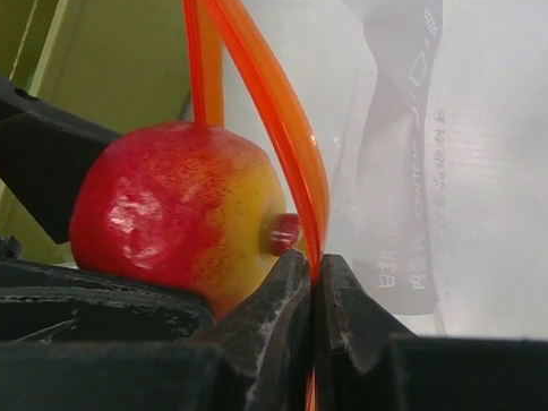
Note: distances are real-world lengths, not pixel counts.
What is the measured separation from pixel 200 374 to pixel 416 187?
338 mm

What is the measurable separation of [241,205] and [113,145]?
4.9 centimetres

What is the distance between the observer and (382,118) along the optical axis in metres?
0.378

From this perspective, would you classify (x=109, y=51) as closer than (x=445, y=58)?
No

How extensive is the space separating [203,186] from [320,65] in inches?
11.57

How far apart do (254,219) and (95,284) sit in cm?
4.8

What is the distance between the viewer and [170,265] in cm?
14.4

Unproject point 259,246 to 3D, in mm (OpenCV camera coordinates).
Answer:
(-4, 13, 156)

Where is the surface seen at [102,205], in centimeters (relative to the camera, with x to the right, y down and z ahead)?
(-5.1, 0.0, 15.1)

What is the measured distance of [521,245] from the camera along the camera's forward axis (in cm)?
31.1

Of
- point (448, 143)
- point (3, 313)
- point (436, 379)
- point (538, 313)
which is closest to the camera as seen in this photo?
point (436, 379)

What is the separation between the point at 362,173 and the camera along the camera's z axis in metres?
0.384

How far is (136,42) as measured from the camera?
1.351 feet

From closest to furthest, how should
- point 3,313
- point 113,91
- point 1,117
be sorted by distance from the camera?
point 3,313 < point 1,117 < point 113,91

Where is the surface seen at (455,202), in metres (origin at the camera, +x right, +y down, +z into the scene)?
(0.131, -0.002, 0.339)

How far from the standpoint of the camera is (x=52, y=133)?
19.7cm

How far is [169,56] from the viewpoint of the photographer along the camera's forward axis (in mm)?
445

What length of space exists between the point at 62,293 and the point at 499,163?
0.287 m

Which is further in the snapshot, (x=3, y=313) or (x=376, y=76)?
(x=376, y=76)

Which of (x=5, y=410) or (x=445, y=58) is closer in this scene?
(x=5, y=410)

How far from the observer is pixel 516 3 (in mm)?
319

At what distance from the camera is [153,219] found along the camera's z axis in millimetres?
146

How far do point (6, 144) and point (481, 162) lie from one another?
28.1 cm
